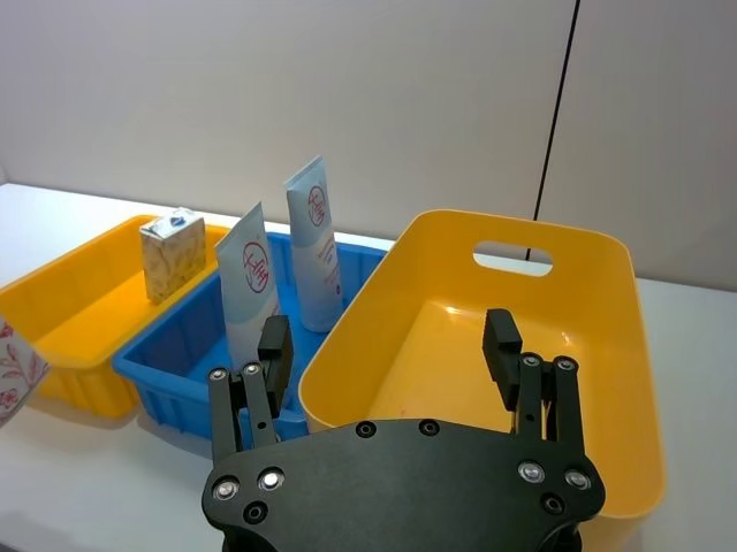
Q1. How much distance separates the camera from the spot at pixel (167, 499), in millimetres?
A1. 324 mm

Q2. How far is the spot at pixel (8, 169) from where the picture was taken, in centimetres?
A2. 80.9 cm

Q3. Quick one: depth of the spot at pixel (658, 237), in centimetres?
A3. 54.0 cm

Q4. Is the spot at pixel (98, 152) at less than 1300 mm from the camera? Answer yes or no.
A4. yes

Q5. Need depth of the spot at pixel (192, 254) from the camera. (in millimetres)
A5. 491 mm

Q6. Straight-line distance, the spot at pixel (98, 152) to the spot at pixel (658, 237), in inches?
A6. 32.5 in

